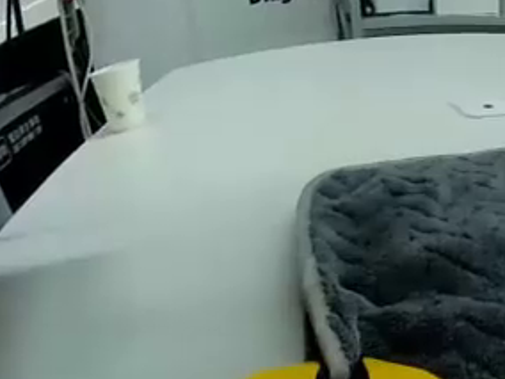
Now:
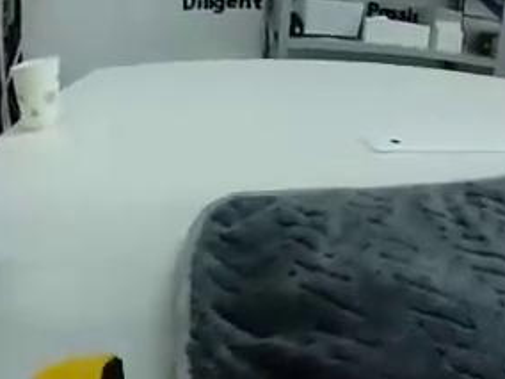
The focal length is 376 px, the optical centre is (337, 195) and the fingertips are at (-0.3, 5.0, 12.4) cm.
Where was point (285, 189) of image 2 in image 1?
[384, 161]
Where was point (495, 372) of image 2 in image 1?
out of view
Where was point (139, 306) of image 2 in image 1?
[246, 284]
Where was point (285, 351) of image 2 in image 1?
[409, 317]
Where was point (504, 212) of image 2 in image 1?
out of view
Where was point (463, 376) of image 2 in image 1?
out of view
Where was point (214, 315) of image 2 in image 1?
[340, 287]
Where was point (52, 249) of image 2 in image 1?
[153, 239]
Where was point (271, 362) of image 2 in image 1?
[394, 329]
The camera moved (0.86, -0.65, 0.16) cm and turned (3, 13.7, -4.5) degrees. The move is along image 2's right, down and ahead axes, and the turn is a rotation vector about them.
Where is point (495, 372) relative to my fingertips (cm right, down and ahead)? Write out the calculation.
Match in image 1: out of view, so can't triangulate
Estimated depth ~ 13.3 cm
Right of the camera ~ 6.5 cm
Down from the camera ~ 7.3 cm
Offset = (right, down, depth) - fingertips = (6.5, 7.3, 13.3) - (-0.3, 5.0, 12.4) = (6.8, 2.3, 0.9) cm
Is that point where the fingertips would close? no
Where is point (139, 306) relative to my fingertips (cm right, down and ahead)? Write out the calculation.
Match in image 1: (246, 284)
Lens distortion: too large to triangulate
Estimated depth ~ 15.6 cm
Right of the camera ~ -9.4 cm
Down from the camera ~ 5.3 cm
Offset = (right, down, depth) - fingertips = (-9.4, 5.3, 15.6) - (-0.3, 5.0, 12.4) = (-9.1, 0.3, 3.2) cm
Is that point where the fingertips would close? no
